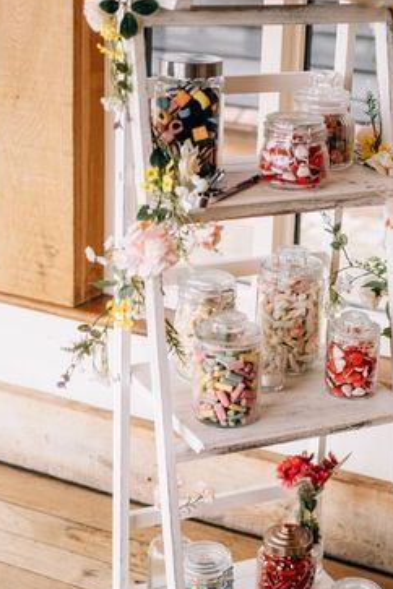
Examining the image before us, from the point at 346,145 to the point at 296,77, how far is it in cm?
19

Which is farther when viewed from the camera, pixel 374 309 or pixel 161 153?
pixel 374 309

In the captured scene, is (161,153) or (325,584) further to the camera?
(325,584)

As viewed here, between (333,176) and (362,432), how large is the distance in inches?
30.8

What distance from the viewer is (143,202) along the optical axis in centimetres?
188

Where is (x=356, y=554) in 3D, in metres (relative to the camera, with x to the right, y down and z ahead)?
(0.38, 0.61, 2.63)

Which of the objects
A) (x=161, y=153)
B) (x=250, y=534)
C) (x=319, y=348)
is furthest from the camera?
(x=250, y=534)

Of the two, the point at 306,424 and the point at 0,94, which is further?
the point at 0,94

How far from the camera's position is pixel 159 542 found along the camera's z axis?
2.23 metres

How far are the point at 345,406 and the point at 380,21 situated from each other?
71 centimetres

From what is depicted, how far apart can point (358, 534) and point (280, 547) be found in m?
0.51

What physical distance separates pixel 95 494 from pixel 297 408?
1016 millimetres

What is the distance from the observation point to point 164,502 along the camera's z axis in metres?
1.98

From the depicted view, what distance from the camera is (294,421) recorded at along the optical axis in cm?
202

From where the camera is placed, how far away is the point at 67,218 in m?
2.77

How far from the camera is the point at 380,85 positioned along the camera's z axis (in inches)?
79.8

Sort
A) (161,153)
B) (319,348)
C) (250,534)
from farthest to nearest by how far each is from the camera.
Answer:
1. (250,534)
2. (319,348)
3. (161,153)

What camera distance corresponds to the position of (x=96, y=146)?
2795 millimetres

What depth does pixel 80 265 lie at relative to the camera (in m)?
2.83

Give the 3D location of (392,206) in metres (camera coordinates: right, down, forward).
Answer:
(0.35, -0.16, 2.00)

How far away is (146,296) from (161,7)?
49 cm

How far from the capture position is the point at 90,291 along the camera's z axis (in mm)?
2912

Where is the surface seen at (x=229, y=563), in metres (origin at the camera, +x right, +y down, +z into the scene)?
(0.06, 0.52, 2.16)
